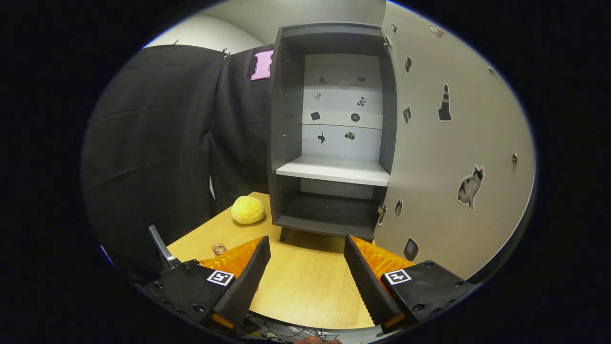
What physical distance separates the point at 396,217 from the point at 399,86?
0.380 meters

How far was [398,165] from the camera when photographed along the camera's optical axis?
331mm

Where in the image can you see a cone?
(444,102)

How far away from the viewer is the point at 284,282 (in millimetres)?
359

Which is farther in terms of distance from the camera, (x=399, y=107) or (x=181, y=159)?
(x=181, y=159)

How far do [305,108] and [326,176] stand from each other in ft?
1.331

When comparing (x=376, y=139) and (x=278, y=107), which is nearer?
(x=278, y=107)

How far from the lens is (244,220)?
0.622 metres

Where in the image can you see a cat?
(470, 186)

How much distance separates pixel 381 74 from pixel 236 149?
2.805ft

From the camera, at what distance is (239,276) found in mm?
68

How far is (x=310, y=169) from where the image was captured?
0.493 metres

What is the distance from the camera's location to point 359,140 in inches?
25.27

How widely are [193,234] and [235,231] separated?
224 millimetres

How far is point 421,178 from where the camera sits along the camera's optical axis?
218 millimetres

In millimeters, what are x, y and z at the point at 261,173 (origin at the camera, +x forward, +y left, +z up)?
(806, 245, 13)

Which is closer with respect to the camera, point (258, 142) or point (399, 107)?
point (399, 107)

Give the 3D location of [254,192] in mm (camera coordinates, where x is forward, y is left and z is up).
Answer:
(854, 306, -113)

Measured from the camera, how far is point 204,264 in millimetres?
73
